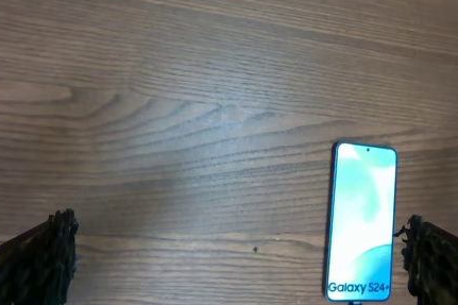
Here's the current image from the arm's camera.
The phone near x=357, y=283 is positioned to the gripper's right.
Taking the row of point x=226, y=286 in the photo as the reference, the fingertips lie above it.
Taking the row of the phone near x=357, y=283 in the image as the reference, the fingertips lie above it.
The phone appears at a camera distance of 34.5 centimeters.
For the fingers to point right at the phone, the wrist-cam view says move down.
